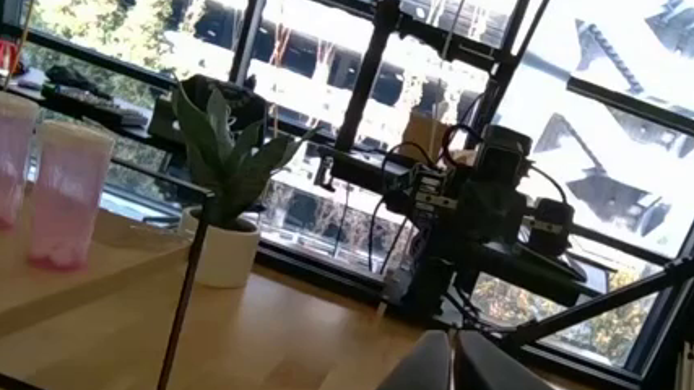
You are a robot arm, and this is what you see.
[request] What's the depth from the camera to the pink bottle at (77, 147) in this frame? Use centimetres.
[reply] 22.3 cm
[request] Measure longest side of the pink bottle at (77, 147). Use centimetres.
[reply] 6.5 cm
